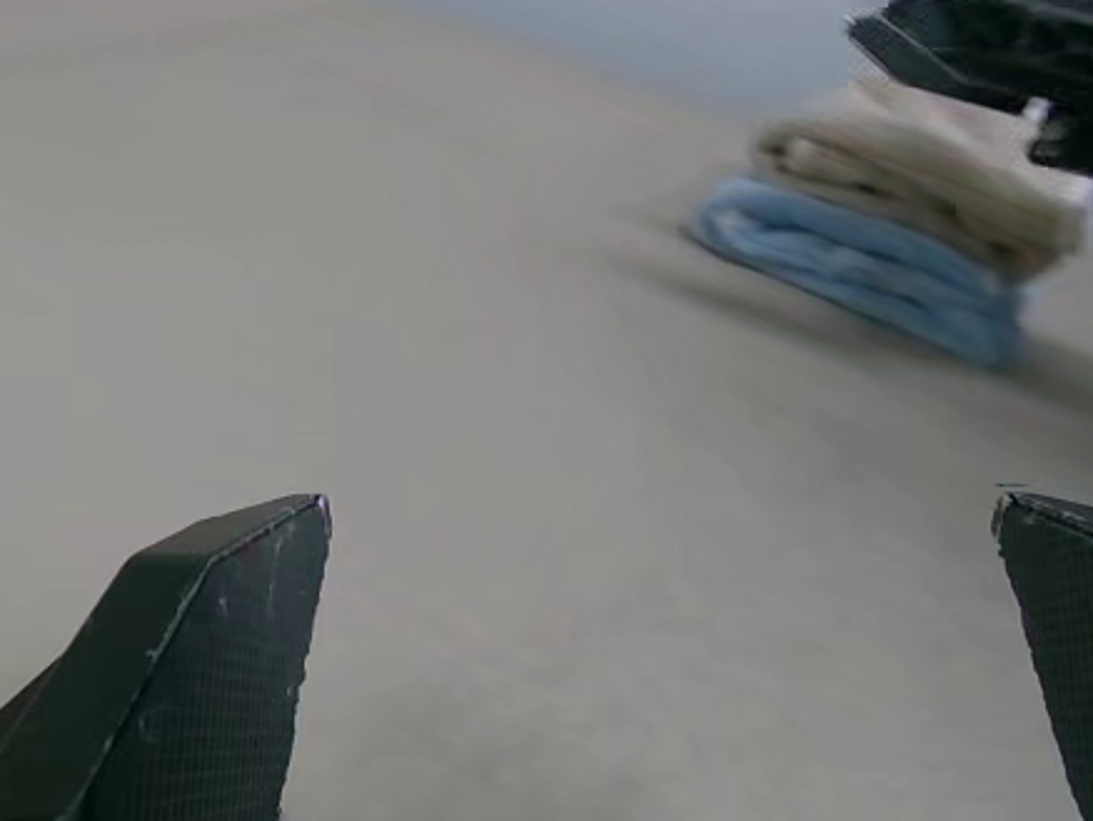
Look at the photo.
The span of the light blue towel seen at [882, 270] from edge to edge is 4.0 centimetres.
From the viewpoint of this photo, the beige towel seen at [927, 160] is 42.3 centimetres away.
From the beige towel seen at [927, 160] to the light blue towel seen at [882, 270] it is 5.0 centimetres.
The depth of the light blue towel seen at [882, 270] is 43.2 centimetres.
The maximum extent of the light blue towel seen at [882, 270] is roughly 14.9 centimetres.
